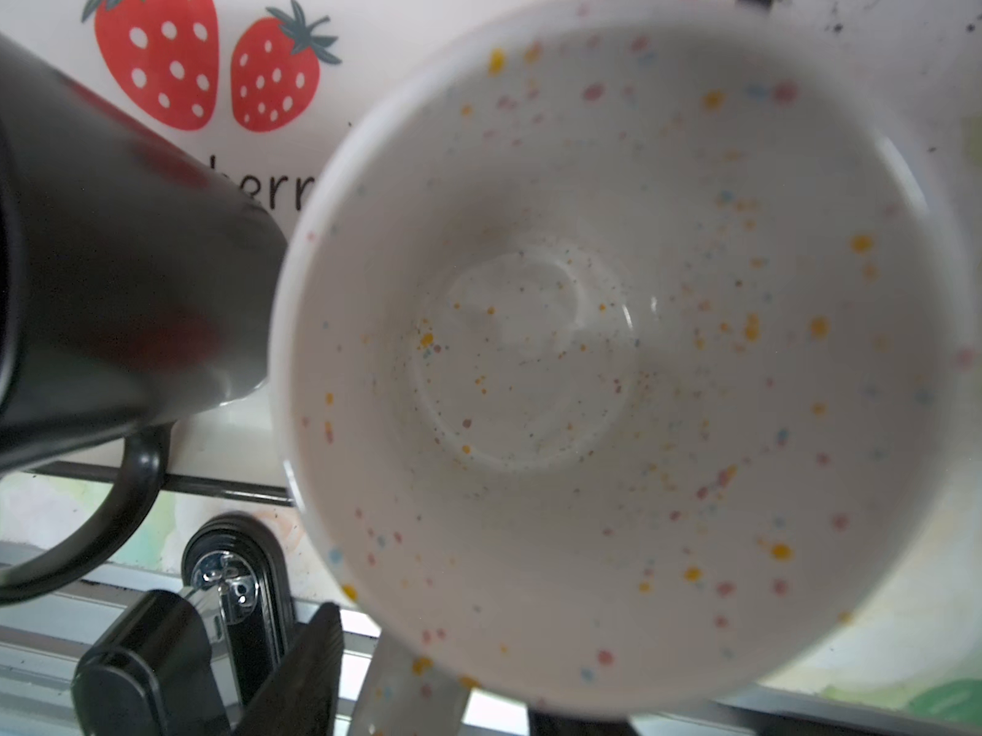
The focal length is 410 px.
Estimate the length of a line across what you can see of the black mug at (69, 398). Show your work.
Physical size ≈ 12.1 cm
Edges: (69, 79), (69, 581)
Apparent size = 581 - 79 = 502 px
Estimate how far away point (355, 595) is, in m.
0.06
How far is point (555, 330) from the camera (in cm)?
13.1
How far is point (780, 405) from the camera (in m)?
0.07
